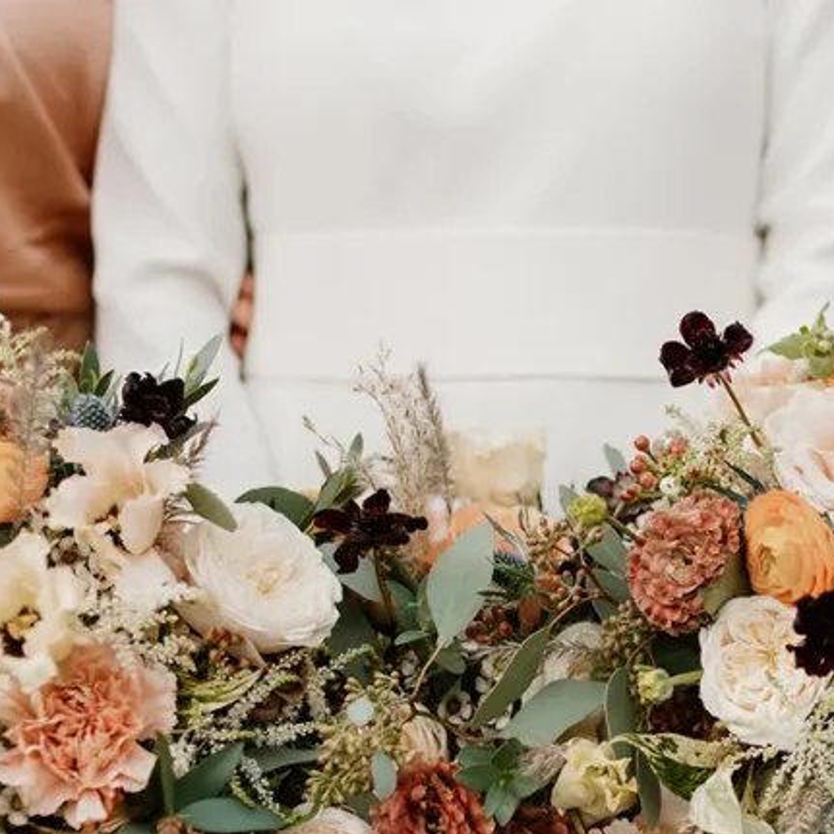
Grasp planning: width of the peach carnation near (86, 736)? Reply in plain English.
It's about 7.5 cm across.

